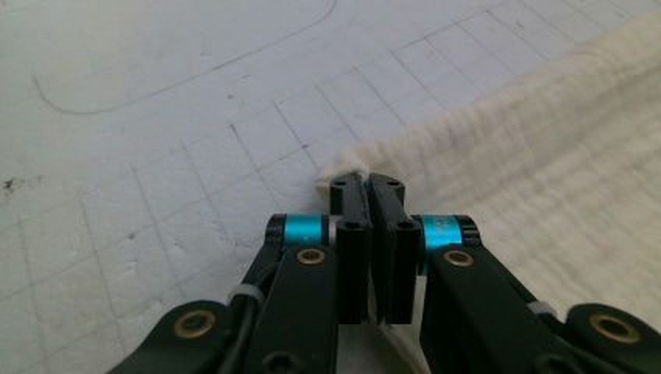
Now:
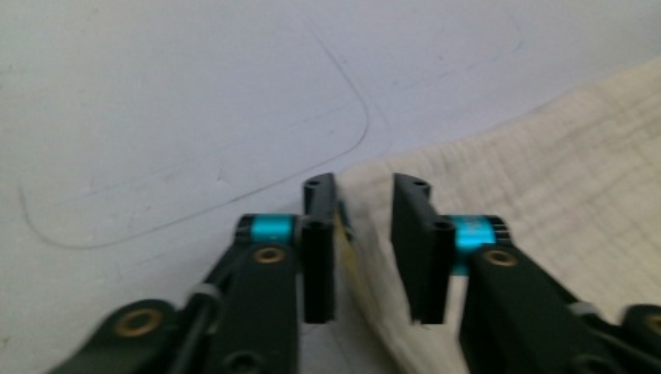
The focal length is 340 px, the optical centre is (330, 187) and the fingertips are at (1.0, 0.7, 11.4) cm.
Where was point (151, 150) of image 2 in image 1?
[141, 38]
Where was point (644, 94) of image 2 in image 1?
out of view
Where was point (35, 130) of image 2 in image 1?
[38, 32]
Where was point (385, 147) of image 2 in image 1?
[353, 13]
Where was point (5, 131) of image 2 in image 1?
[14, 35]
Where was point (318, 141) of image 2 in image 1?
[290, 16]
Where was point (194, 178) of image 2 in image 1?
[180, 55]
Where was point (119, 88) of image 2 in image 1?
out of view
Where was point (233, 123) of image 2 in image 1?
[211, 11]
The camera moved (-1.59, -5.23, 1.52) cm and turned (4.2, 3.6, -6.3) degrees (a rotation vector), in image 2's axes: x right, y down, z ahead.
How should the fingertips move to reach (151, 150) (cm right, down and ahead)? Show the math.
Match in image 1: (141, 38)
Lens distortion: small
With the camera's turn undone = (141, 38) rotated by (-4.2, -3.6, 6.3) degrees = (135, 41)
Shift in y = 41 - 150 = -109 px
Pixels from centre = 41 - 187 = -146 px
Depth = (focal length × move down - pixels from centre × move ahead) / shift = (340 × (-5.23) - (-146) × 1.52) / (-109) = (-1778.2 - (-221.92)) / (-109) = -1556.28 / (-109) = 14.3 cm
Right of the camera = (x - centre x) × depth / focal length = (151 - 330) × 14.3 / 340 = -7.5 cm
Down from the camera = (y - centre y) × depth / focal length = (150 - 187) × 14.3 / 340 = -1.6 cm
Offset = (right, down, depth) - fingertips = (-7.5, -1.6, 14.3) - (1.0, 0.7, 11.4) = (-8.5, -2.3, 2.9) cm
If I closed now, would that point be between the fingertips? no
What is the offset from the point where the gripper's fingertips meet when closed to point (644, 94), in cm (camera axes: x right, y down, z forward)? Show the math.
Match in image 1: out of view, so can't triangulate
Depth by eye ≈ 19.5 cm
Right of the camera ≈ 18.2 cm
Down from the camera ≈ -5.4 cm
Offset = (right, down, depth) - fingertips = (18.2, -5.4, 19.5) - (1.0, 0.7, 11.4) = (17.2, -6.1, 8.1) cm
If I closed now, would that point be between the fingertips? no
